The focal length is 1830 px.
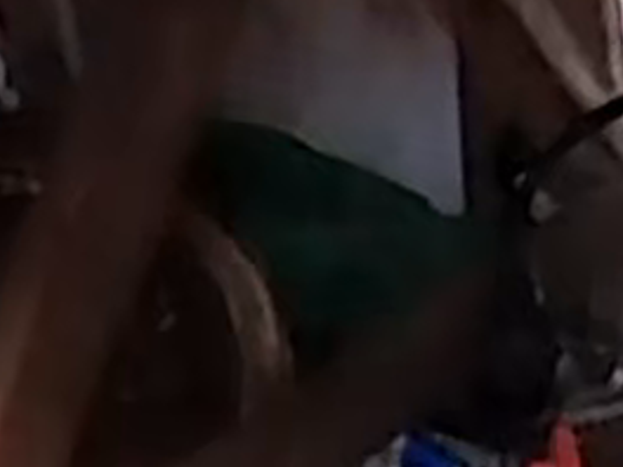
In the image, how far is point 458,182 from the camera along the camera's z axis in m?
1.111

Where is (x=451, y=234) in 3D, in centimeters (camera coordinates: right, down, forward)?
(8.1, 0.1, 104.9)

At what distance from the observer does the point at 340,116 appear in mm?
1107

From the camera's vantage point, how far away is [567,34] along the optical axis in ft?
2.897

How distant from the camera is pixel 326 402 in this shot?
2.361 ft

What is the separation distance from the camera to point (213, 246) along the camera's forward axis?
0.787m

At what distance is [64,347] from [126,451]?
22.1 centimetres

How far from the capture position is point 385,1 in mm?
1018

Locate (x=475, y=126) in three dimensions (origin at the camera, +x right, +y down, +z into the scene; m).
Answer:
(0.094, -0.061, 1.044)

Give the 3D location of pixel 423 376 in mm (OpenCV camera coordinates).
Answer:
(46, 58, 748)

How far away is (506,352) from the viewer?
2.503ft

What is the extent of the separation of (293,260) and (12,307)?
1.504 ft

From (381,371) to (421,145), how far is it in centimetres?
39.0

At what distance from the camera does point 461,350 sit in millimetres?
755

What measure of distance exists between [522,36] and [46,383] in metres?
0.409

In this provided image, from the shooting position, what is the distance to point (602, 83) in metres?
0.897

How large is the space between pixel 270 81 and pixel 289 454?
449 millimetres
